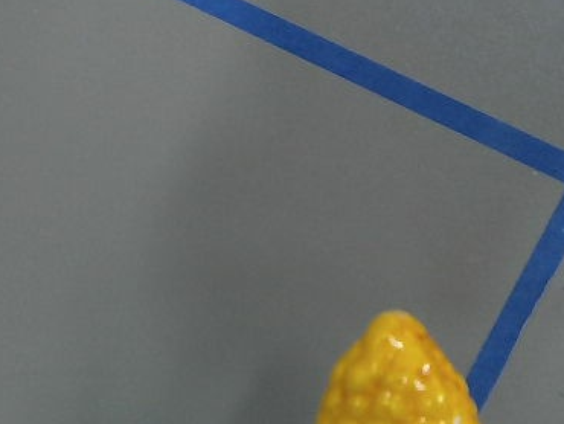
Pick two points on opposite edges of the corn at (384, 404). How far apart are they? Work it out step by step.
Actual size ≈ 3.3 cm
Edge pixels: (322, 404), (473, 404)
Apparent size = 473 - 322 = 151 px
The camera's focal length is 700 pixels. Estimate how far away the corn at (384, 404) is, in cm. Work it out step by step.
Depth = focal length * actual size / apparent size = 700 * 3.3 / 151 = 15.3 cm
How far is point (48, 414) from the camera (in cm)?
28.4
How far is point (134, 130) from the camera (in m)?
0.267
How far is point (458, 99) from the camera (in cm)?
24.6
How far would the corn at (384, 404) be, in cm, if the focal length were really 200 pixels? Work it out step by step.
Depth = focal length * actual size / apparent size = 200 * 3.3 / 151 = 4.4 cm
